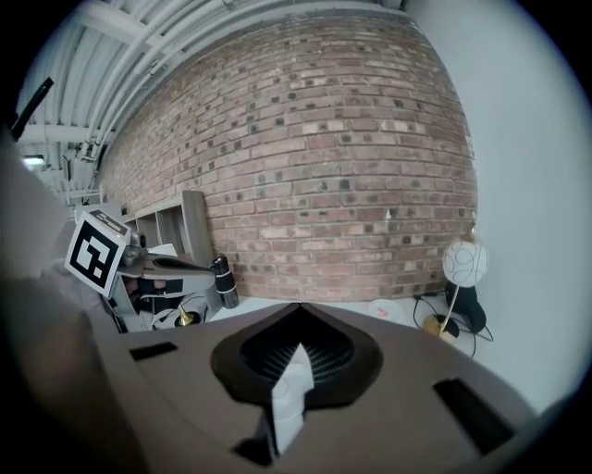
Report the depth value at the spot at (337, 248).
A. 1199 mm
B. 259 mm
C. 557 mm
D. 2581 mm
C. 557 mm
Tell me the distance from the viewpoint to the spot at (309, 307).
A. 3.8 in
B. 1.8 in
A. 3.8 in
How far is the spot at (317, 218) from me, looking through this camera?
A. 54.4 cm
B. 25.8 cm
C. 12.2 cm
A. 54.4 cm
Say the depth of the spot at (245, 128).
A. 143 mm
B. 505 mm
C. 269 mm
B. 505 mm
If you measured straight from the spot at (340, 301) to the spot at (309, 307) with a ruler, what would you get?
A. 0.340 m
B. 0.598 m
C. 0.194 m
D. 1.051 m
B. 0.598 m
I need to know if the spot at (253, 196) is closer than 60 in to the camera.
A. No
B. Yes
B. Yes
